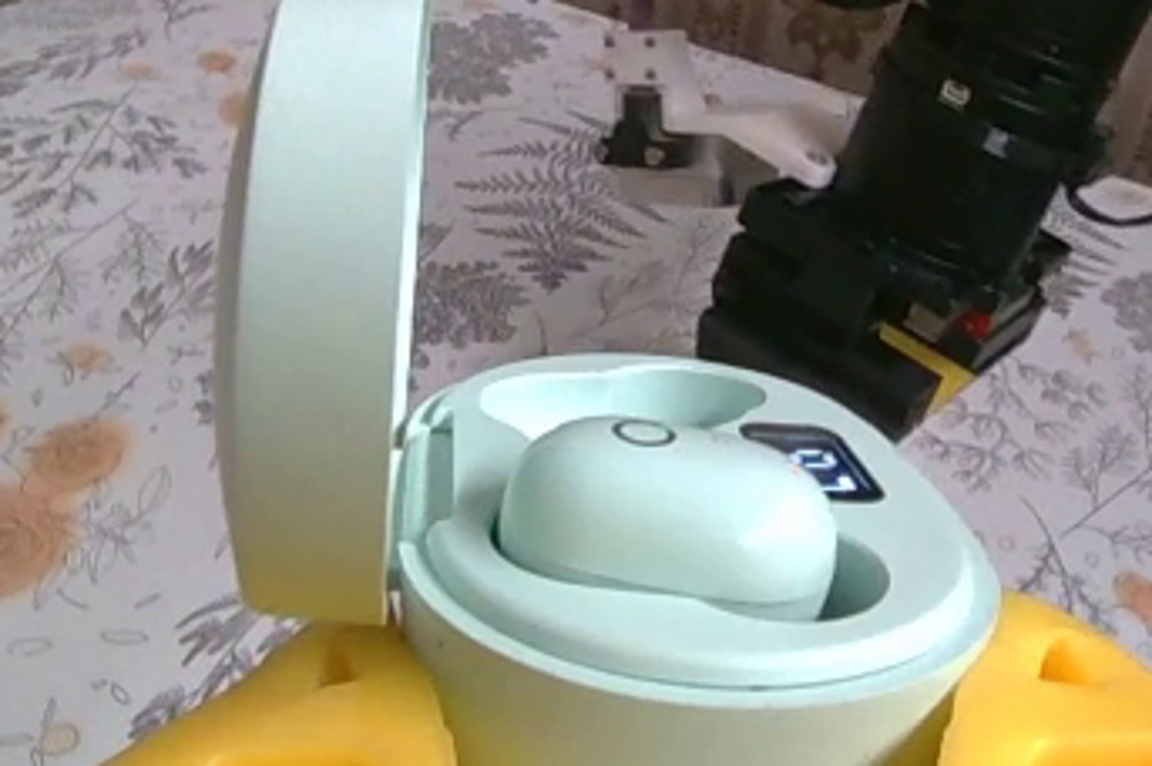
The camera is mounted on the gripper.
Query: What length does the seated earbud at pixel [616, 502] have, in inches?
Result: I make the seated earbud at pixel [616, 502] about 0.8 inches.
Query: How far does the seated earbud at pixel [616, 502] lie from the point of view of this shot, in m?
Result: The camera is 0.084 metres from the seated earbud at pixel [616, 502].
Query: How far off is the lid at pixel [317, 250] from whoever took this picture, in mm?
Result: Approximately 79 millimetres.
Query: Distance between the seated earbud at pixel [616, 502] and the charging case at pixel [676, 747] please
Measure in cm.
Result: Roughly 1.5 centimetres.
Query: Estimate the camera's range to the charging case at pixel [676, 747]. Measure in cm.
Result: About 7.5 centimetres from the camera.
